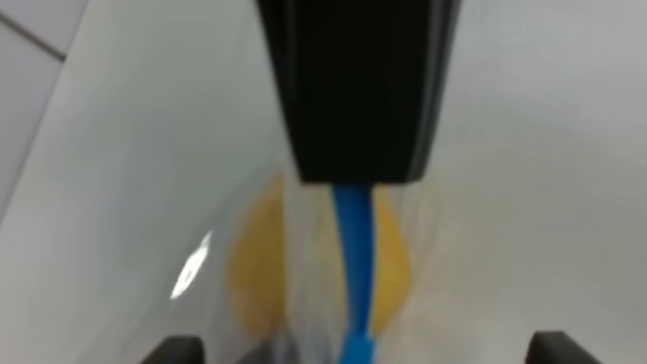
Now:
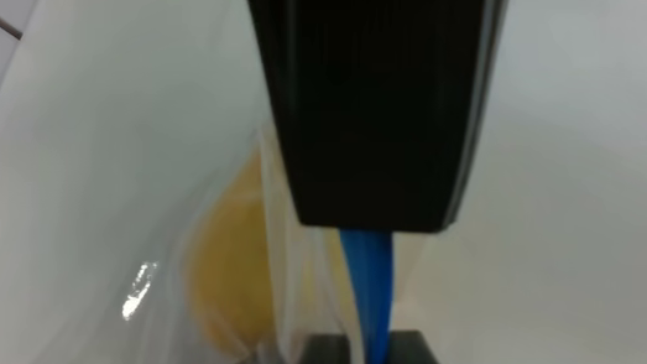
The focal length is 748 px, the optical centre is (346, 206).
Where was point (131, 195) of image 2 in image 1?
[169, 202]
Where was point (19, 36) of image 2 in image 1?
[62, 59]
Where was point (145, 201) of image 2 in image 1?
[181, 208]
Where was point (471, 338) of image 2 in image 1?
[482, 324]
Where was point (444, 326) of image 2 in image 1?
[457, 313]
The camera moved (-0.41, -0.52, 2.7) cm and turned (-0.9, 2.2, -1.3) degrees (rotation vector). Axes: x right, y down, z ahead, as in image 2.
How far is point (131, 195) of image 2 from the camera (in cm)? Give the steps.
Same point in image 1: (169, 202)
Lens distortion: small
Corrected for the turn = (169, 202) rotated by (0.9, -2.2, 1.3) degrees = (139, 186)
Shift in y = 186 - 195 = -9 px, too small to triangulate
Depth by eye ≈ 37.1 cm
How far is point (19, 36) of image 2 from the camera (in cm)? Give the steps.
Same point in image 1: (62, 59)
Lens distortion: small
Corrected for the turn = (62, 59) rotated by (0.9, -2.2, 1.3) degrees = (31, 38)
Shift in x = 31 - 19 = 12 px
Pixels from centre = 31 - 346 = -315 px
Depth = (focal length · move right - pixels from centre · move ahead) / shift = (748 · (-0.41) - (-315) · 2.7) / 12 = (-306.68 - (-850.5)) / 12 = 543.82 / 12 = 45.3 cm
